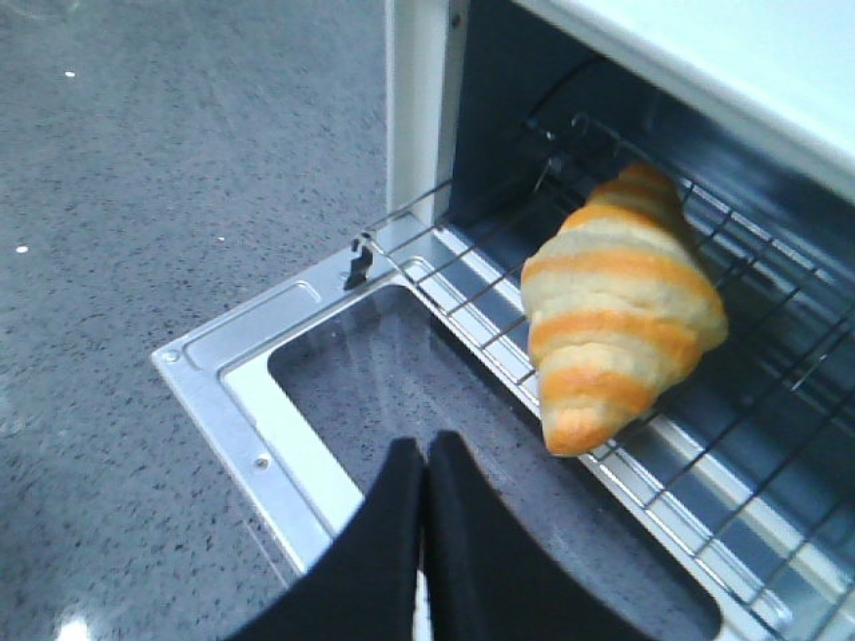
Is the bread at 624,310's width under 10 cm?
Yes.
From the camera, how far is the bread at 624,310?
24.4 cm.
